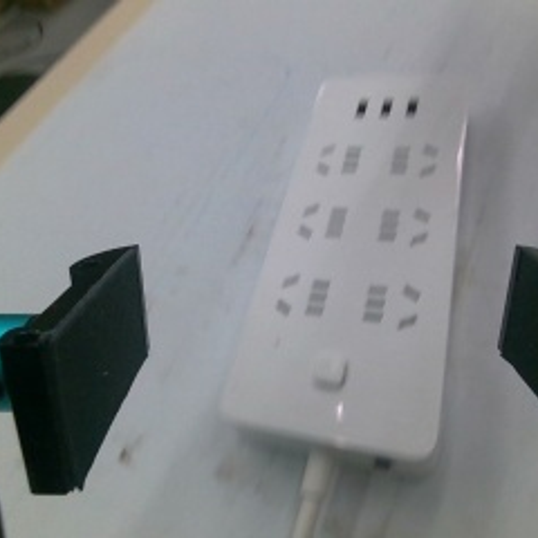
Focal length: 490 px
> Can you estimate how wide the white power strip actually is?
8.9 cm.
> What is the distance between the camera and the white power strip?
19.1 cm.
